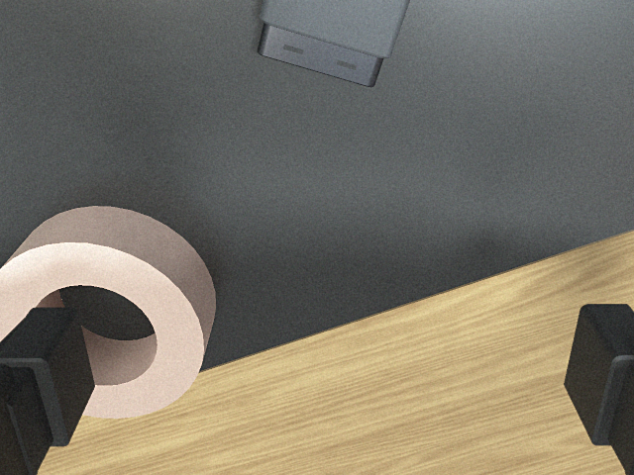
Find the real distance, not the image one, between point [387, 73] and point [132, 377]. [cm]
10.2 cm

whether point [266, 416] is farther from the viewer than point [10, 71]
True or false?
true

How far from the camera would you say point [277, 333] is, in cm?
18.4 cm

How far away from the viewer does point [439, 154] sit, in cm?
15.6 cm

